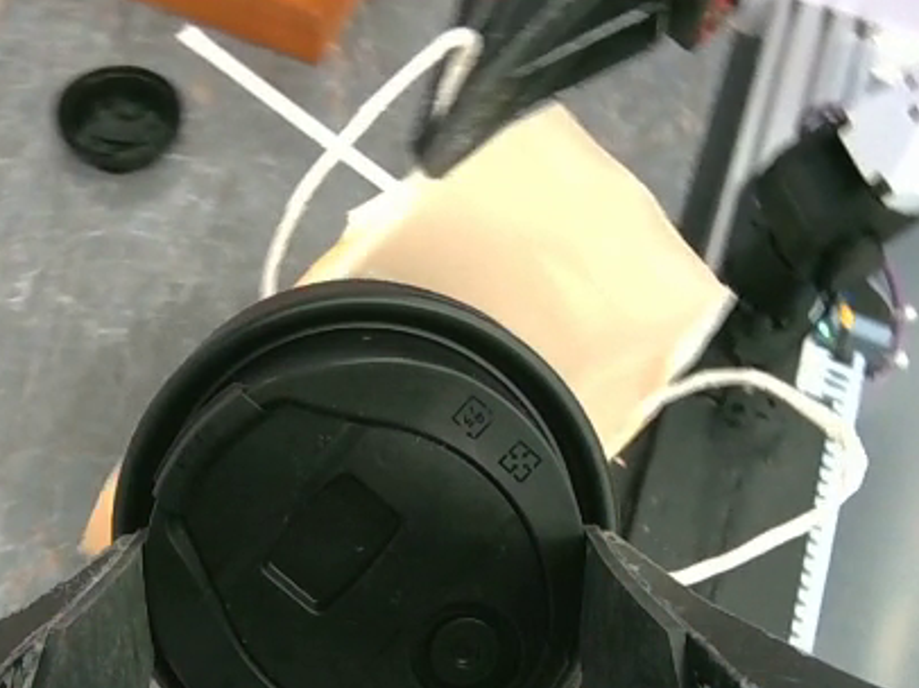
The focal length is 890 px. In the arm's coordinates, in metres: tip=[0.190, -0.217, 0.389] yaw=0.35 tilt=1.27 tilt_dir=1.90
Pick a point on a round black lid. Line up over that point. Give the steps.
Round black lid: at (363, 480)
Spot straight below the gripper: (370, 550)
Error right in the image ~ -0.001 m
Error up in the image ~ 0.008 m
Image right, in the arm's axes = (cos(yaw), sin(yaw)) = (cos(0.35), sin(0.35)) = (0.939, 0.343)
Image up, in the arm's axes = (-sin(yaw), cos(yaw)) = (-0.343, 0.939)
Move = error right * image right + error up * image up = -0.001 * (0.939, 0.343) + 0.008 * (-0.343, 0.939) = (-0.004, 0.007) m
Target = tip + move = (0.190, -0.217) + (-0.004, 0.007) = (0.186, -0.210) m
Distance to move = sqrt((-0.004)**2 + 0.007**2) = 0.008 m
Already lined up (within 0.02 m)? 0.008 < 0.02, so yes
